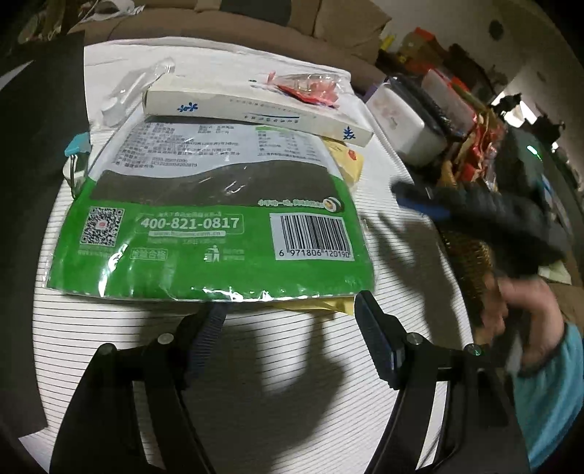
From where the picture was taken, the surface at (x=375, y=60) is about 46.0 inches away.
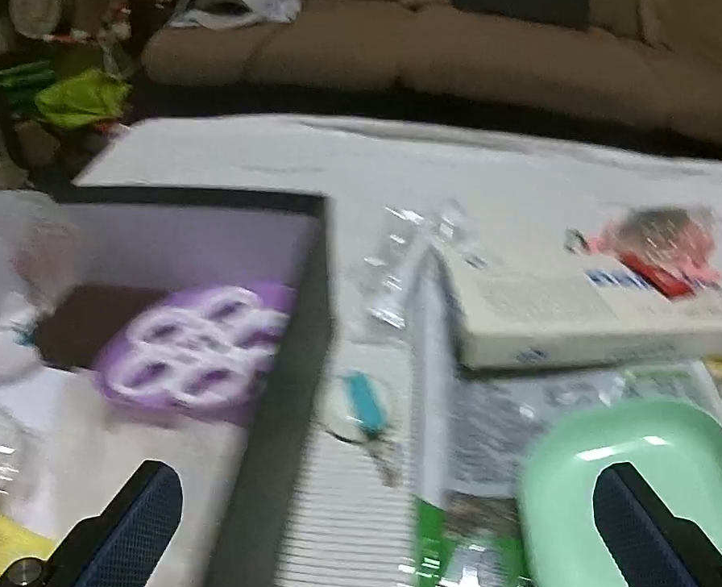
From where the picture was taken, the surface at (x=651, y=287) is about 13.6 inches away.
